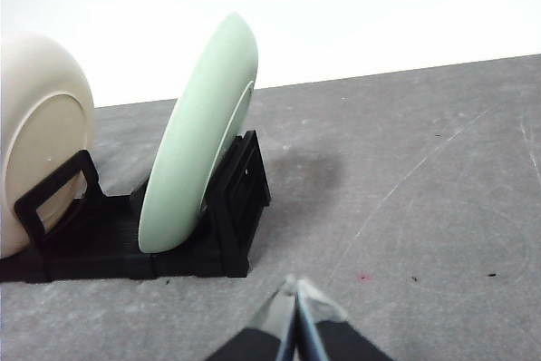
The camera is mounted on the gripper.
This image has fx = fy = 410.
left-right and up-down from the tool axis to the white plate at 41,131 (centimetres; use signs: + is left and down): [+21, -1]
end effector to the white plate at 41,131 axial (centimetres): 22
end effector approach offset of the green plate at 195,145 (centimetres): 13
lateral gap from the fingertips to the green plate at 195,145 (centimetres; count left as positive): +6
vertical aim offset for the green plate at 195,145, gripper frame (centimetres; use signs: + is down): -2
